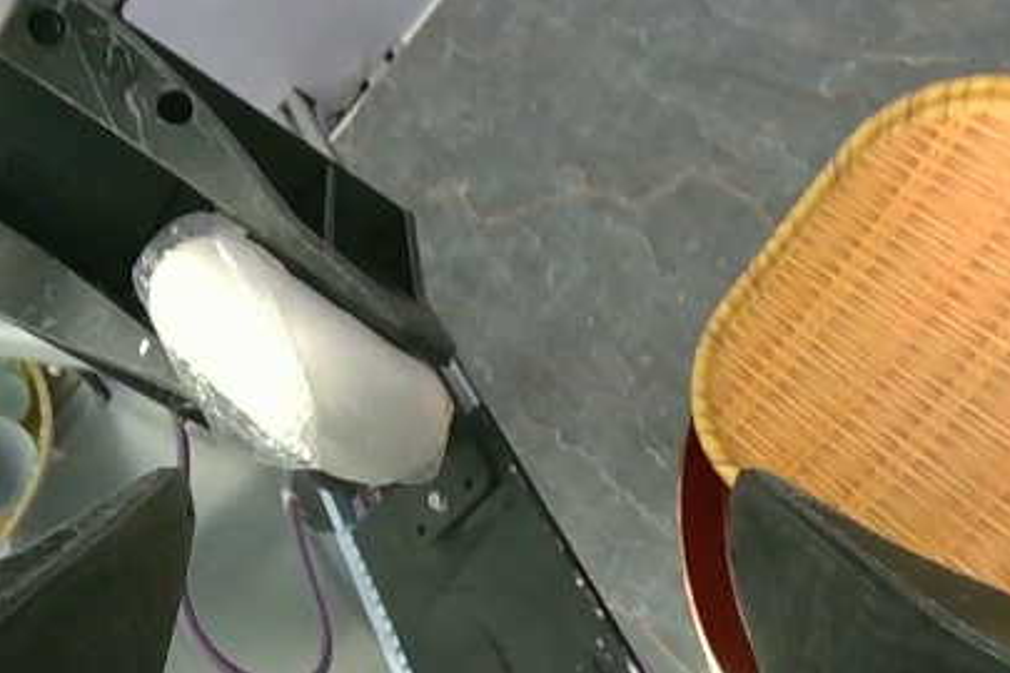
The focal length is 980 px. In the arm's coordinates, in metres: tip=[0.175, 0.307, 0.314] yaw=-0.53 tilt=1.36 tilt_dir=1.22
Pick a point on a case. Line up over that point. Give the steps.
Case: pixel (303, 370)
Where the gripper would land: (970, 668)
Gap right in the image ≈ -0.024 m
Gap up in the image ≈ 0.024 m
Image right, in the arm's axes = (cos(yaw), sin(yaw)) = (cos(-0.53), sin(-0.53)) = (0.863, -0.506)
Image up, in the arm's axes = (-sin(yaw), cos(yaw)) = (0.506, 0.863)
Move = gap right × image right + gap up × image up = -0.024 × (0.863, -0.506) + 0.024 × (0.506, 0.863) = (-0.009, 0.033) m
Target = tip + move = (0.175, 0.307) + (-0.009, 0.033) = (0.166, 0.340) m
Length of the move = √((-0.009)² + 0.033²) = 0.034 m
Already lined up (within 0.02 m)? 0.034 ≥ 0.02, so no
